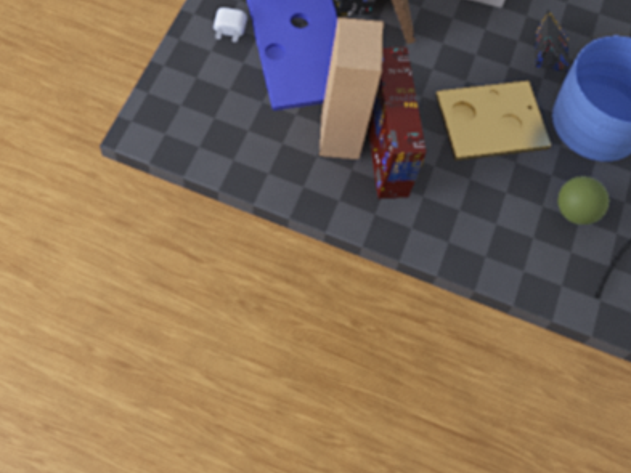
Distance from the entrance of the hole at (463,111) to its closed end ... 0.8 cm
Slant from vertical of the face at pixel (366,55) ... 90 deg
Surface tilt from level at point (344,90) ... 90 deg
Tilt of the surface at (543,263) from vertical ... 90 deg
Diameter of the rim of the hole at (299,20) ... 2.6 cm
